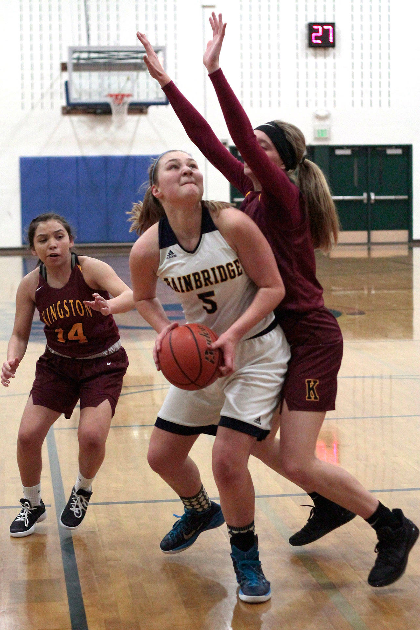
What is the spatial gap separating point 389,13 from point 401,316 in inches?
431

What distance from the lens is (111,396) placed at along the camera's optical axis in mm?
2881

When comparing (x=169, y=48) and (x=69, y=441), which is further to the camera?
(x=169, y=48)

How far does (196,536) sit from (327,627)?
70 cm

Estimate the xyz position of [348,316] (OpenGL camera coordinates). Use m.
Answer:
(1.48, -0.01, -7.72)

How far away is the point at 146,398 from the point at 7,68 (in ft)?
42.2

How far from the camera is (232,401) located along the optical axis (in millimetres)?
2307

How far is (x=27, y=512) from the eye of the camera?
9.27ft

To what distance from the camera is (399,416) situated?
4.20m

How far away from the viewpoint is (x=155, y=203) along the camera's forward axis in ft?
8.43

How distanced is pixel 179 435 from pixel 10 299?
731 centimetres

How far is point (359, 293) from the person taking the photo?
30.9 feet

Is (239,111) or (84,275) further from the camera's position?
(84,275)

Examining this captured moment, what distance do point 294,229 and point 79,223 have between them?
46.0 feet

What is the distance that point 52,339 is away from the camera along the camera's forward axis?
2.97 m

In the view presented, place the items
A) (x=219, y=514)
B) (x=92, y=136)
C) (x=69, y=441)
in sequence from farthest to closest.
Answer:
(x=92, y=136)
(x=69, y=441)
(x=219, y=514)

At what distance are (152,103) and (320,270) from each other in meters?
5.17

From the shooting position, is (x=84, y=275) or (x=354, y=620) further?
(x=84, y=275)

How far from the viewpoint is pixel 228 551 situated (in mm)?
2658

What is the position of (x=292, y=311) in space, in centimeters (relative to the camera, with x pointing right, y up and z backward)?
(28, 1, -244)

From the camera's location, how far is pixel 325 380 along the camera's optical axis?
7.77ft

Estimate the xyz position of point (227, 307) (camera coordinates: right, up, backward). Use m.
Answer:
(0.06, 0.02, -2.41)

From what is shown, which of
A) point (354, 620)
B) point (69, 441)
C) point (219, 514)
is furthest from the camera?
point (69, 441)
